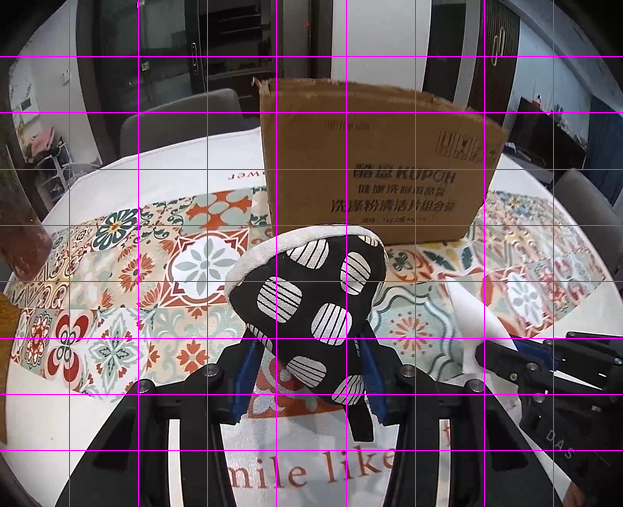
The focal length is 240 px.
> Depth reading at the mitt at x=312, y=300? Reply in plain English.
In this image, the depth of the mitt at x=312, y=300 is roughly 3.7 inches.
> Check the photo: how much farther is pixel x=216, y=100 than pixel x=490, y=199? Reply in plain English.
With pixel x=490, y=199 set to zero depth, pixel x=216, y=100 sits at 5.6 inches.
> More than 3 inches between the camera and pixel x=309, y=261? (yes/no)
Yes
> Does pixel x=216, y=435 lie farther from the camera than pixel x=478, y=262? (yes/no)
No
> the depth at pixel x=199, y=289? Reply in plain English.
Seen from the camera, pixel x=199, y=289 lies at a depth of 8.4 inches.
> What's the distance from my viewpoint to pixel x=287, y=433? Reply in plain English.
Pixel x=287, y=433 is at a depth of 5.3 inches.
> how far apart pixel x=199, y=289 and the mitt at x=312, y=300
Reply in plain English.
Measured in 3D, the distance from pixel x=199, y=289 to the mitt at x=312, y=300 is 6.3 inches.
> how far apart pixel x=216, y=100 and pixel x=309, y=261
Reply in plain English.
The segment joining pixel x=216, y=100 and pixel x=309, y=261 has a length of 24.7 inches.
